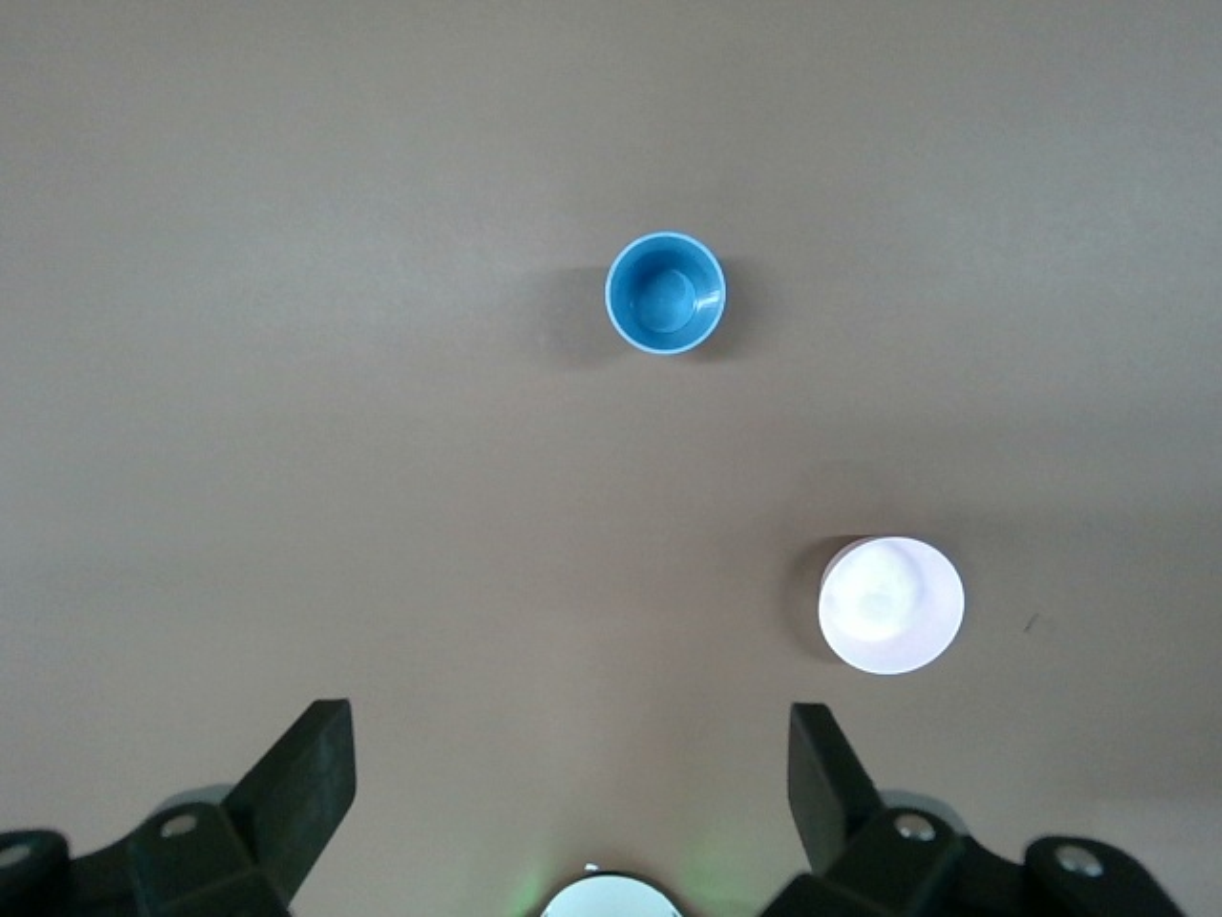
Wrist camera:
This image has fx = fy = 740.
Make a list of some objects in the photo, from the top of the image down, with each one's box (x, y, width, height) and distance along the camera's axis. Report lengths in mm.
blue cup: [605, 231, 122, 124], 597 mm
white round object: [819, 537, 145, 137], 639 mm

